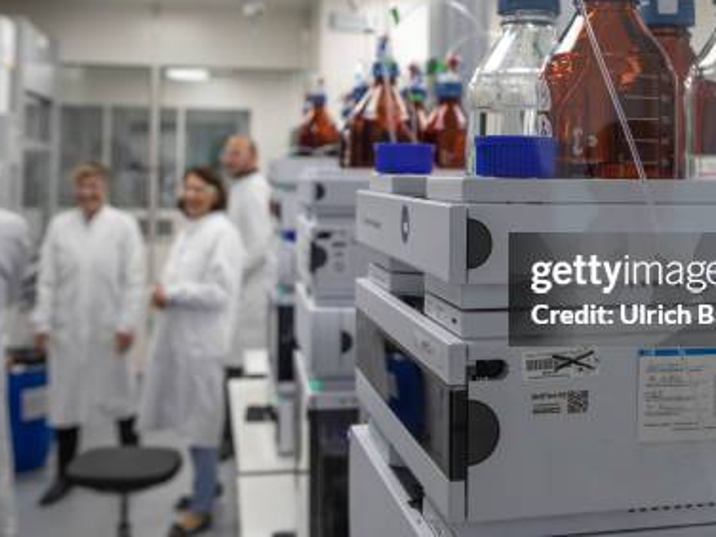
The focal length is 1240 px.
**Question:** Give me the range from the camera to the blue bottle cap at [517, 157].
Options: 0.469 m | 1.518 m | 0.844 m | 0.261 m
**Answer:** 0.844 m

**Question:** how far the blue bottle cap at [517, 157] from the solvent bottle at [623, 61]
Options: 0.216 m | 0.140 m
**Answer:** 0.140 m

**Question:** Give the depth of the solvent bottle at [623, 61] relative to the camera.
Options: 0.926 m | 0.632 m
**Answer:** 0.926 m

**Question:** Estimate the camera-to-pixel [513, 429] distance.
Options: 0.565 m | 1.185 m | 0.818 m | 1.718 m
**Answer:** 0.818 m

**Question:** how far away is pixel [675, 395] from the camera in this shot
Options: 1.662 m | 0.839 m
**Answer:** 0.839 m

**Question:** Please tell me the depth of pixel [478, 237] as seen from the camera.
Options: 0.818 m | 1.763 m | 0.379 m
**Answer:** 0.818 m

